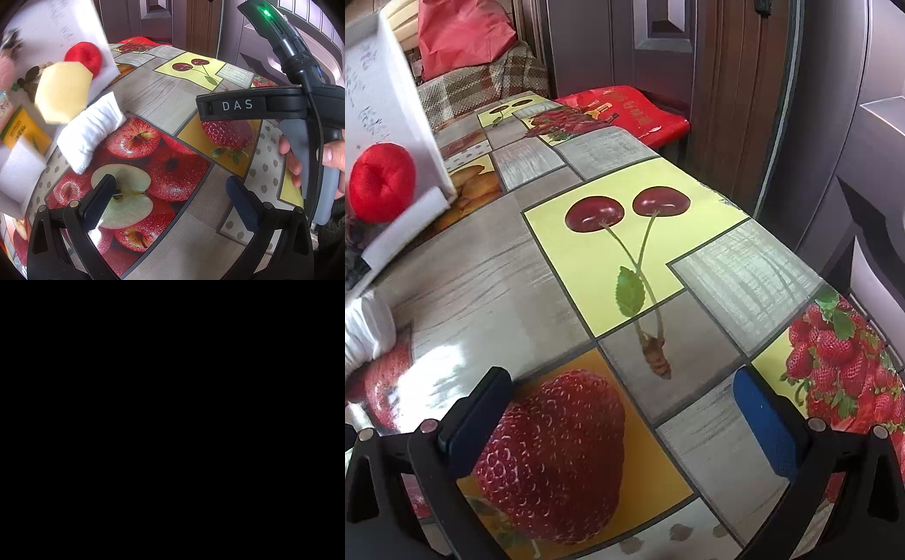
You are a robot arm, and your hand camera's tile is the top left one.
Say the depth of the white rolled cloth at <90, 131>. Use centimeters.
It's about 10.8 centimeters away.
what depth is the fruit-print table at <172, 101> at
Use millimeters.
Estimated at 168 millimeters.
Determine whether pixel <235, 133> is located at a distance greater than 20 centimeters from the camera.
no
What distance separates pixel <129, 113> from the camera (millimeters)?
157 millimeters.
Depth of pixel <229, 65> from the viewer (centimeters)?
Depth: 22.9 centimeters.
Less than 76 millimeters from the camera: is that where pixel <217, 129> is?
no
